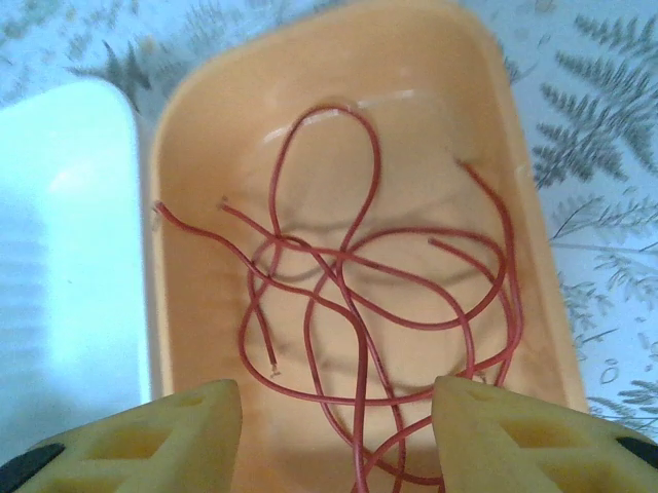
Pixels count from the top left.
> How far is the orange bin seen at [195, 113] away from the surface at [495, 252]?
165 mm
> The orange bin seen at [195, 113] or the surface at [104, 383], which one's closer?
The orange bin seen at [195, 113]
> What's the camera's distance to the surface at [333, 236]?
226 mm
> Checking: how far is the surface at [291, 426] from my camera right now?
220 mm
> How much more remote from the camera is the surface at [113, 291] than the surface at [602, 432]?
212 mm
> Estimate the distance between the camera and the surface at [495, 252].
197 mm
